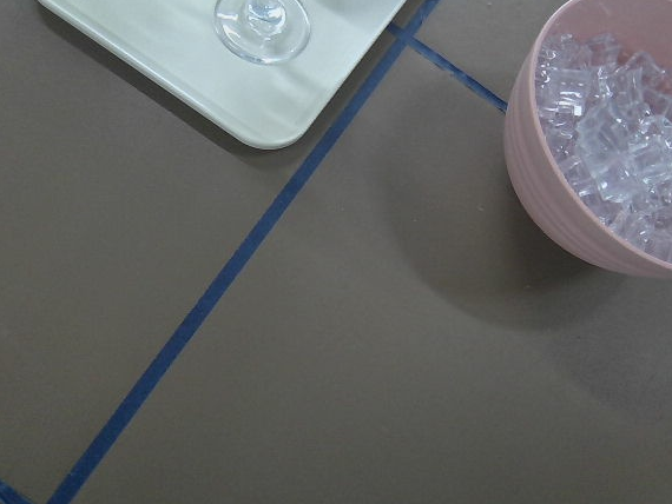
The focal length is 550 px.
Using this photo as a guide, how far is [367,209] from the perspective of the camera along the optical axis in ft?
1.245

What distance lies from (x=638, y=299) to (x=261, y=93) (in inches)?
12.43

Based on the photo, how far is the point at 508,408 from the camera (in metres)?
0.364

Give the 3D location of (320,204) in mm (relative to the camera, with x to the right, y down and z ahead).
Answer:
(-11, -33, 372)

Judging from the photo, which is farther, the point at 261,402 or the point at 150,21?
the point at 150,21

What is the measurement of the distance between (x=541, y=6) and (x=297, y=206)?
290mm

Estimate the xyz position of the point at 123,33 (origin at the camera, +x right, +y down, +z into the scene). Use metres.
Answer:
(-0.146, -0.150, 0.372)

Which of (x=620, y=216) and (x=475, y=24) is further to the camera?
(x=475, y=24)

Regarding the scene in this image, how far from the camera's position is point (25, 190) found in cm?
33.1

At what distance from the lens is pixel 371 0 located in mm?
427

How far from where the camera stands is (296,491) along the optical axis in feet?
1.055

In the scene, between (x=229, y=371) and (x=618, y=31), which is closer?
(x=229, y=371)

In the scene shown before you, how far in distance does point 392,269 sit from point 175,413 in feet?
0.536

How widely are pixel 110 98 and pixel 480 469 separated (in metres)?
0.339

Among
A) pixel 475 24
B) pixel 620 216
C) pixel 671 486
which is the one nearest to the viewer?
pixel 620 216

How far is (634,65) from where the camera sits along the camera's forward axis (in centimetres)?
38.9

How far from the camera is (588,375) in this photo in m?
0.384

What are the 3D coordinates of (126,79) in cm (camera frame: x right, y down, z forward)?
(-14.0, -11.6, 36.5)

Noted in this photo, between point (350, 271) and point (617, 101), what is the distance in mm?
217

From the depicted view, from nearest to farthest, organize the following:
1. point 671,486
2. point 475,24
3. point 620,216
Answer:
point 620,216 < point 671,486 < point 475,24

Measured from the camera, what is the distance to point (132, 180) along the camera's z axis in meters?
0.348

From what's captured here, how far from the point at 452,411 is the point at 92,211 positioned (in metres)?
0.259

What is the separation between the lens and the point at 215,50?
0.385 metres
